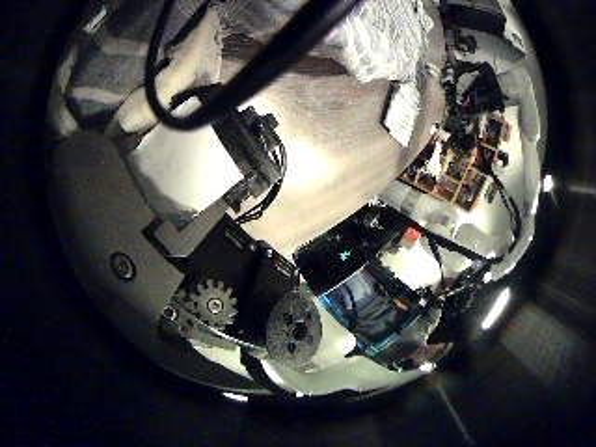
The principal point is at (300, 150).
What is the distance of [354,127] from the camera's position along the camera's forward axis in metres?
0.196

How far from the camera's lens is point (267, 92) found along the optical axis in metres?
0.123

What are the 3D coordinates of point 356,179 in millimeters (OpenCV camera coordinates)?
(102, 53, 243)

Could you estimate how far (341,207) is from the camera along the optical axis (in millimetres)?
252

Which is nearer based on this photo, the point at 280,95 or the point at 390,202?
the point at 280,95

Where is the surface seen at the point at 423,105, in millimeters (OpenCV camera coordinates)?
(380, -141, 330)

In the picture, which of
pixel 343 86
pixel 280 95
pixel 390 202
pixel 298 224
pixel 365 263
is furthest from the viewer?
pixel 390 202

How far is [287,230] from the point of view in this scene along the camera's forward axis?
199 mm

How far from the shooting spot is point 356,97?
179mm

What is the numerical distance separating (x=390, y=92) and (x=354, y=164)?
0.148 meters

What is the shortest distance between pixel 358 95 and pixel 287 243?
0.256 meters

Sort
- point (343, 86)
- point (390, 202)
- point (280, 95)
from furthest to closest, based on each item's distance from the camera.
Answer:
1. point (390, 202)
2. point (343, 86)
3. point (280, 95)

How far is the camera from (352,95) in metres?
0.175

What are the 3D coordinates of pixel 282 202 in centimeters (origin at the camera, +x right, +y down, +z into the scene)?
(-2.3, 6.6, 17.4)

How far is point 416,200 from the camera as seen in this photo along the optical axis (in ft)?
1.141

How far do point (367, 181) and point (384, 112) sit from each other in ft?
0.459

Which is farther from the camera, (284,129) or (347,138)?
(347,138)

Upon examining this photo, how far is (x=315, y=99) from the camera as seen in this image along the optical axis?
150mm

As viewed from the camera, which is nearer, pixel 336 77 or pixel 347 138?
pixel 336 77

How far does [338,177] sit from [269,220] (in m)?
0.119

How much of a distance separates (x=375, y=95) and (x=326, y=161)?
0.427 ft

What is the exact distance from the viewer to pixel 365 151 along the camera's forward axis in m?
0.229

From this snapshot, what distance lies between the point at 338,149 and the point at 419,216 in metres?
0.402
